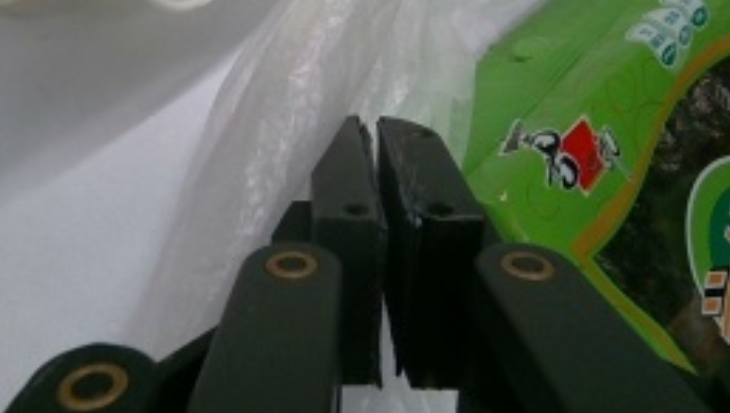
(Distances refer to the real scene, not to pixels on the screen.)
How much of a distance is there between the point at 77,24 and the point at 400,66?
67 millimetres

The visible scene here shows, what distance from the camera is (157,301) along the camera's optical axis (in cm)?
10.8

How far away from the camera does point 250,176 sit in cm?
10.3

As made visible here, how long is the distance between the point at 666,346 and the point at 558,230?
28 millimetres

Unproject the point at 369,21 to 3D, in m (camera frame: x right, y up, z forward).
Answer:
(0.001, 0.038, 0.125)

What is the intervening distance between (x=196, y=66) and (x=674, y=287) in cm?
10.3

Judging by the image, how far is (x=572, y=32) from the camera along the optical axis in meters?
0.143

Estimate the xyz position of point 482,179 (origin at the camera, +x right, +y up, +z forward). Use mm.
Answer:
(20, 5, 111)

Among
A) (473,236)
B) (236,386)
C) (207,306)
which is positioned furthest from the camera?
(207,306)

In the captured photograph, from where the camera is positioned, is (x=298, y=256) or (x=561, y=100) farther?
(x=561, y=100)

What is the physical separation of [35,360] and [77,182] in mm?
32

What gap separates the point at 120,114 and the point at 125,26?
2.0 centimetres

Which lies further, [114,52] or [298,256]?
[114,52]

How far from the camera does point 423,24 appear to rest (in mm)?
140

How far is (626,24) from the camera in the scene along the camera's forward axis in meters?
0.141

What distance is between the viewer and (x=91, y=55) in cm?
11.7

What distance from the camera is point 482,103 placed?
12.2cm

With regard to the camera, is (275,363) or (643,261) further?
(643,261)

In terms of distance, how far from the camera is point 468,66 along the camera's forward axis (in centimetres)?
13.8

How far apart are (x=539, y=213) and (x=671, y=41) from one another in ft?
0.205

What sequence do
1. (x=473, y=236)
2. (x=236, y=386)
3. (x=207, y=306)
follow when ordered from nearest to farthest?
(x=236, y=386)
(x=473, y=236)
(x=207, y=306)

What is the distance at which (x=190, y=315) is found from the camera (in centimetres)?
10.6

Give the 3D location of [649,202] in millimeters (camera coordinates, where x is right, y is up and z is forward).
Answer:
(55, 1, 125)
